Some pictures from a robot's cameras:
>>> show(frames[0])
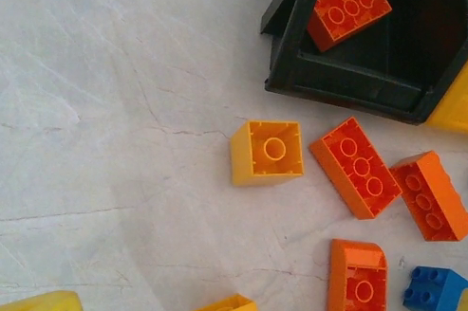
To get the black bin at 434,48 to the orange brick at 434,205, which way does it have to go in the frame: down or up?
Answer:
Down.
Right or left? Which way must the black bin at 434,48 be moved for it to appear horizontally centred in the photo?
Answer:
Left.
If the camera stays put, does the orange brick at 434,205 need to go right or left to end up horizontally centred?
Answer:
Left.
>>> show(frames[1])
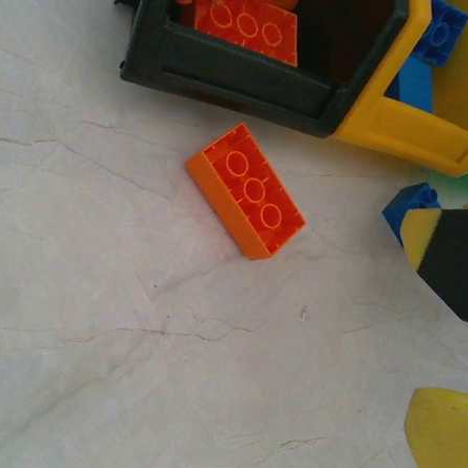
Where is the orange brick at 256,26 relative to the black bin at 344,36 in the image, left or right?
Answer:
Left.
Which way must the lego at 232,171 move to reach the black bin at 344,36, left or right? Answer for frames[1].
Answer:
Right.
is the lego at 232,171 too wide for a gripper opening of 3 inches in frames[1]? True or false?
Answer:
False.
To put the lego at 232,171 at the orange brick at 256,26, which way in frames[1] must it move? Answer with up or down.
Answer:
Up.
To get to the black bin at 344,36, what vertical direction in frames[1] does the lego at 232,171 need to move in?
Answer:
Up.
